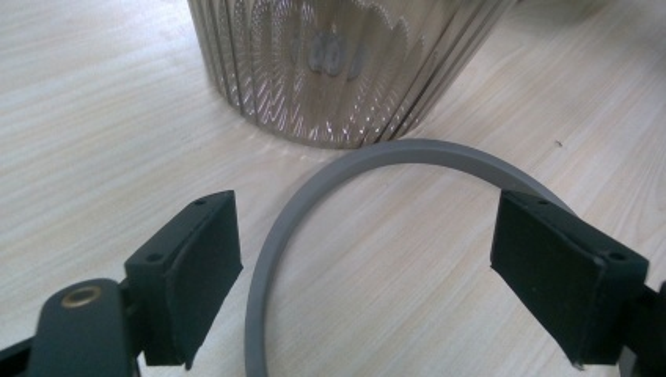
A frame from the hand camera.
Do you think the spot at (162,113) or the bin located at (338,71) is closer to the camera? The bin located at (338,71) is nearer the lens.
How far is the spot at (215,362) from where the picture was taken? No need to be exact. Looks like 0.15m.
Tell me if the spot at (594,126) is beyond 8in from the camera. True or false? True
